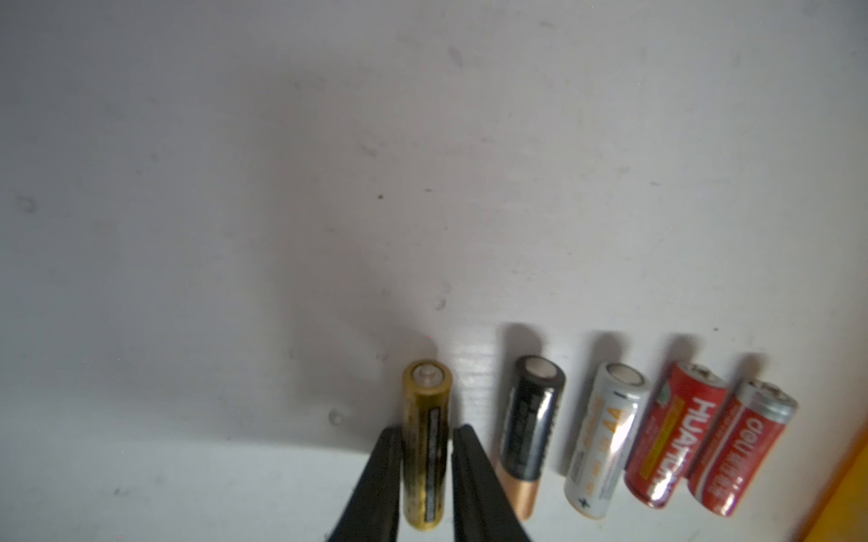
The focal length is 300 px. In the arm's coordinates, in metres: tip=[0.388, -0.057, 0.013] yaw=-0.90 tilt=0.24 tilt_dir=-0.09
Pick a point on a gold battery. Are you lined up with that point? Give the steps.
Gold battery: at (426, 422)
Spot straight below the gripper: (430, 437)
Error right in the image ≈ -0.003 m
Error up in the image ≈ 0.016 m
Image right, in the arm's axes = (cos(yaw), sin(yaw)) = (cos(-0.90), sin(-0.90)) = (0.622, -0.783)
Image up, in the arm's axes = (-sin(yaw), cos(yaw)) = (0.783, 0.622)
Move = error right · image right + error up · image up = -0.003 · (0.622, -0.783) + 0.016 · (0.783, 0.622) = (0.011, 0.012) m
Target = tip + move = (0.388, -0.057) + (0.011, 0.012) = (0.399, -0.045) m
Distance to move = √(0.011² + 0.012²) = 0.016 m
Lined up (within 0.02 m)? 0.016 < 0.02, so yes
